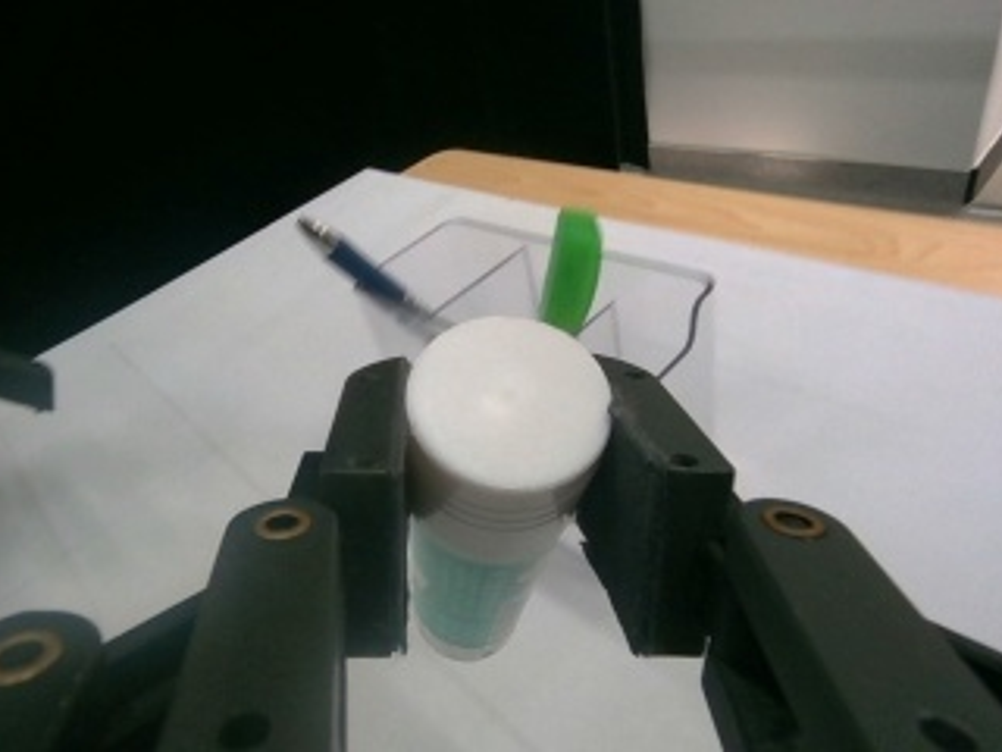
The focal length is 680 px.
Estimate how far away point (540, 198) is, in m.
0.571
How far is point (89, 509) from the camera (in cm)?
37.3
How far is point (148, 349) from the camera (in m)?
0.499
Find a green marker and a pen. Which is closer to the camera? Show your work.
Green marker: at (574, 249), depth ≈ 23.0 cm
Pen: at (346, 258), depth ≈ 26.4 cm
Depths: 23.0 < 26.4
Closer to the camera: green marker
